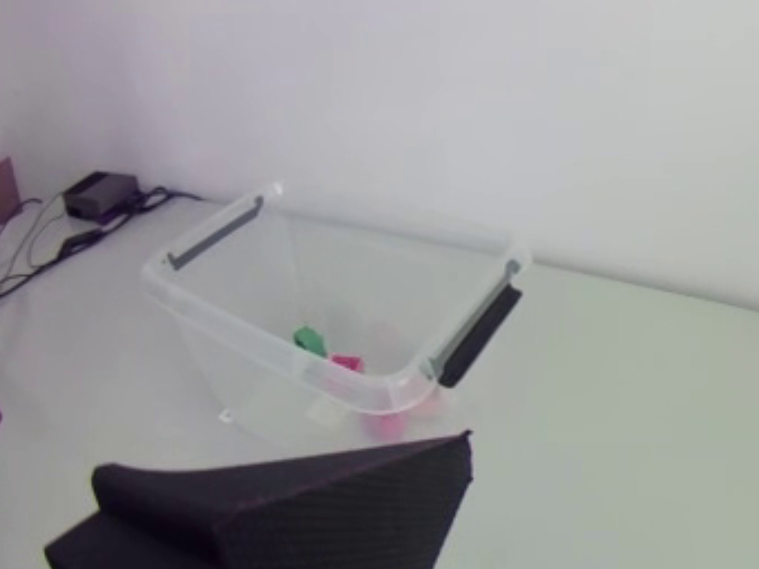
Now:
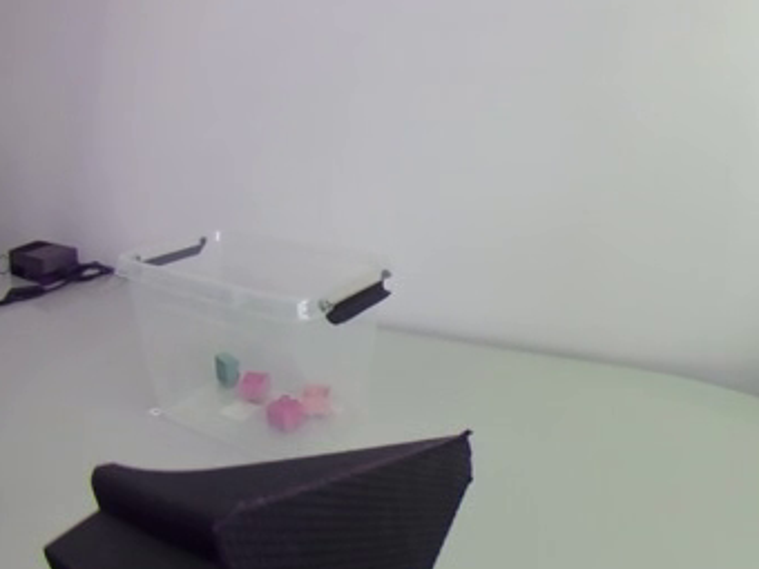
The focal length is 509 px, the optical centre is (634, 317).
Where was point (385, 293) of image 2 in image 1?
[515, 296]
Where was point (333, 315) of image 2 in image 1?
[444, 378]
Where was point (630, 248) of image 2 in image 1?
out of view
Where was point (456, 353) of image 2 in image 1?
[596, 302]
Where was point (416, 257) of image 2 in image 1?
[547, 179]
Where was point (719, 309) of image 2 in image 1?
out of view
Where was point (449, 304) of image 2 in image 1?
[588, 236]
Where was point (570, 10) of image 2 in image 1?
out of view
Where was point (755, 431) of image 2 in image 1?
out of view
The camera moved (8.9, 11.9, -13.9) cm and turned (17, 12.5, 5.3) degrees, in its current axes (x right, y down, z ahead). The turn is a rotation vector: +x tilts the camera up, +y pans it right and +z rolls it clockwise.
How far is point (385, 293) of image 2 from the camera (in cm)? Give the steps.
In image 1: (515, 296)
Lens distortion: too large to triangulate
Depth by eye ≈ 44.4 cm
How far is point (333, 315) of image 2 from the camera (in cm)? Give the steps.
In image 1: (444, 378)
Lens distortion: too large to triangulate
Depth by eye ≈ 35.2 cm
